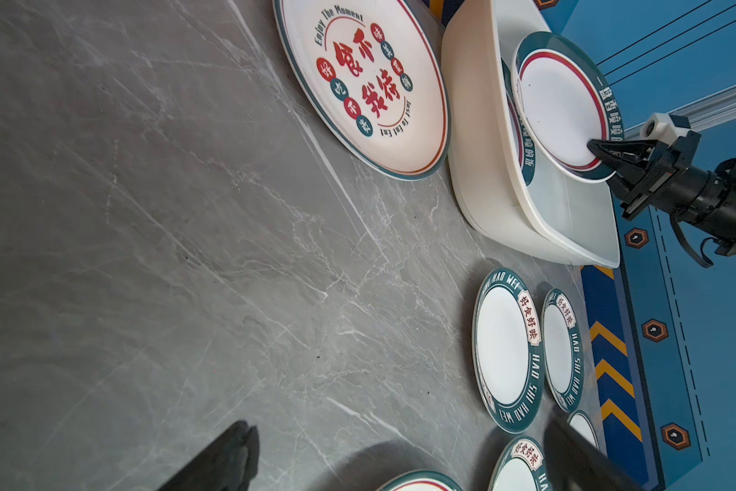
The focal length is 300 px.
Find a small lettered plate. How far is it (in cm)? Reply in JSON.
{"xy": [562, 92], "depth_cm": 41.9}
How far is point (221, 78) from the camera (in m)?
0.193
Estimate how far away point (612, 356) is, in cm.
70.6
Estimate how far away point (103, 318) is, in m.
0.138
